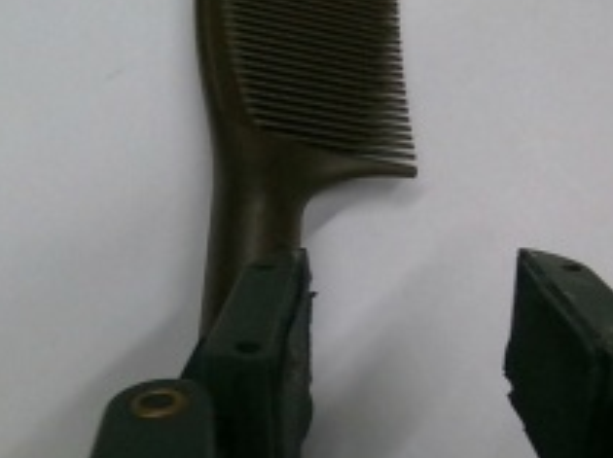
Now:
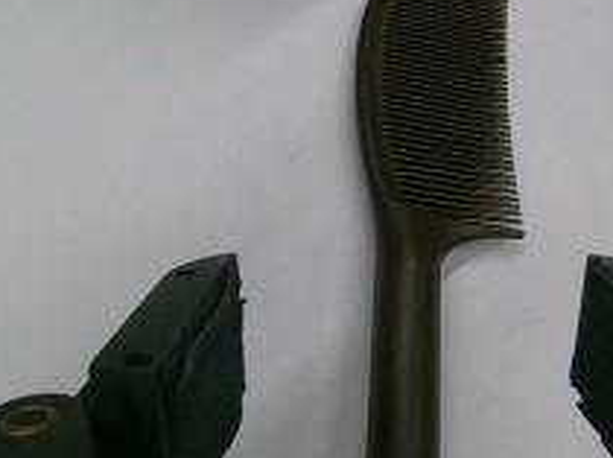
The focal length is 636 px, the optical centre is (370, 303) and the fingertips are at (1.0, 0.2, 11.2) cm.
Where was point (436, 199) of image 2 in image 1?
[300, 126]
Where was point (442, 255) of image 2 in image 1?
[306, 195]
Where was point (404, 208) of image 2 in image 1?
[252, 134]
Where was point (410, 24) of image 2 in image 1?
out of view
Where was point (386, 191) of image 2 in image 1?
[230, 112]
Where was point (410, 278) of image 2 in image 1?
[256, 224]
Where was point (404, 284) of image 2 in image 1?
[249, 231]
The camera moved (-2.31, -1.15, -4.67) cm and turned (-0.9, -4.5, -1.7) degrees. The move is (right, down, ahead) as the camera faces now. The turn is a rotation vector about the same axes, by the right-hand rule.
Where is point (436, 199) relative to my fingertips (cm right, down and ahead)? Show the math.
Same point in image 1: (300, 126)
Lens distortion: small
Corrected for the turn = (300, 126) rotated by (0.9, 4.5, 1.7) degrees = (355, 115)
Shift in y = 115 − 199 = -84 px
Pixels from centre = 115 − 303 = -188 px
Depth = (focal length × move down − pixels from centre × move ahead) / shift = (636 × (-1.15) − (-188) × (-4.67)) / (-84) = (-731.4 − 877.96) / (-84) = -1609.36 / (-84) = 19.2 cm
Right of the camera = (x − centre x) × depth / focal length = (436 − 370) × 19.2 / 636 = 2.0 cm
Down from the camera = (y − centre y) × depth / focal length = (199 − 303) × 19.2 / 636 = -3.1 cm
Offset = (right, down, depth) − fingertips = (2.0, -3.1, 19.2) − (1.0, 0.2, 11.2) = (1.0, -3.3, 8.0) cm
Between the fingers? no
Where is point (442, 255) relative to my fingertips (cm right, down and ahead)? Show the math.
Same point in image 1: (306, 195)
Lens distortion: small
Corrected for the turn = (306, 195) rotated by (0.9, 4.5, 1.7) degrees = (359, 184)
Shift in x = 359 − 442 = -83 px
Pixels from centre = 359 − 370 = -11 px
Depth = (focal length × move right − pixels from centre × move ahead) / shift = (636 × (-2.31) − (-11) × (-4.67)) / (-83) = (-1469.16 − 51.37) / (-83) = -1520.53 / (-83) = 18.3 cm
Right of the camera = (x − centre x) × depth / focal length = (442 − 370) × 18.3 / 636 = 2.1 cm
Down from the camera = (y − centre y) × depth / focal length = (255 − 303) × 18.3 / 636 = -1.4 cm
Offset = (right, down, depth) − fingertips = (2.1, -1.4, 18.3) − (1.0, 0.2, 11.2) = (1.1, -1.6, 7.1) cm
Between the fingers? no
